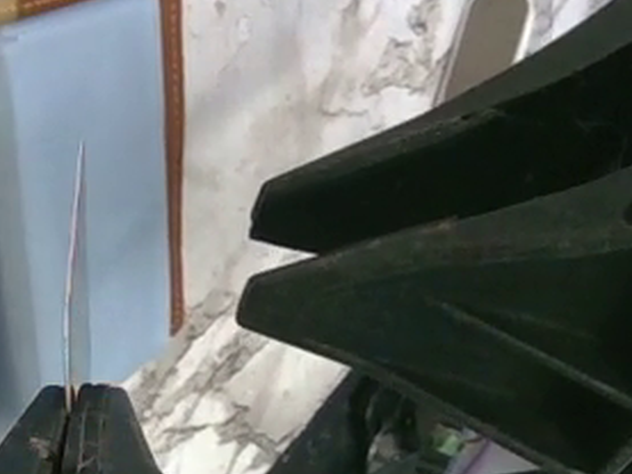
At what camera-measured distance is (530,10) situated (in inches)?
16.98

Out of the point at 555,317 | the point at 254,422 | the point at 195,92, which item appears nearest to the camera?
the point at 555,317

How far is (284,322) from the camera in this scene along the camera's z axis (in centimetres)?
20.6

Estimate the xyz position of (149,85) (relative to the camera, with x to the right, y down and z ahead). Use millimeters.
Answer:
(-40, -36, 232)

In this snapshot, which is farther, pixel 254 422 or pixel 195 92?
pixel 254 422

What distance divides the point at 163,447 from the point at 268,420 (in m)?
0.065

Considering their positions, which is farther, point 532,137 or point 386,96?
point 386,96

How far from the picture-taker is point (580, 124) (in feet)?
0.697

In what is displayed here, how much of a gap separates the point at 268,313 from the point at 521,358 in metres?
0.052

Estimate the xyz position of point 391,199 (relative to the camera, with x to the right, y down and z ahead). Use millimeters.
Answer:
(15, -8, 222)

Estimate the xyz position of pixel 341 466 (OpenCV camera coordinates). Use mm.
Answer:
(9, 97, 424)

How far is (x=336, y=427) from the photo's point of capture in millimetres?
412

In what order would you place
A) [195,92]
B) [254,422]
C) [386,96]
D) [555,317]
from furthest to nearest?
1. [386,96]
2. [254,422]
3. [195,92]
4. [555,317]

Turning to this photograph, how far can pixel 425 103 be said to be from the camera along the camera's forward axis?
0.420 metres

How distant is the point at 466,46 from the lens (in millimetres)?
433

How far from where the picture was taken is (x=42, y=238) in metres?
0.205

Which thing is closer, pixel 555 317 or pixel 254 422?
pixel 555 317

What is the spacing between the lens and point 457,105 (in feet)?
0.708

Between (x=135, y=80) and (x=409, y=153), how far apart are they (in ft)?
0.210

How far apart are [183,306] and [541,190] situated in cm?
10.5

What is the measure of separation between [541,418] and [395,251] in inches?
1.95

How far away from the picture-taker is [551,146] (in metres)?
0.215

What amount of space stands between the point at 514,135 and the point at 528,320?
3.8 cm
